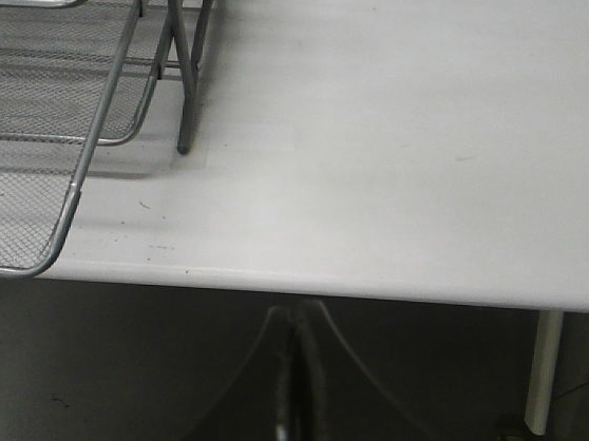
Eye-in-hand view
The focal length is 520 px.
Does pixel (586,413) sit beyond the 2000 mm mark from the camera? nope
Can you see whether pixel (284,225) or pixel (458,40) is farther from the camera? pixel (458,40)
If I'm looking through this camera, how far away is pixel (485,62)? 504 mm
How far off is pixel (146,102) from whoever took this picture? 399 mm
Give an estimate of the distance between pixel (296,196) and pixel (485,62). 239 mm
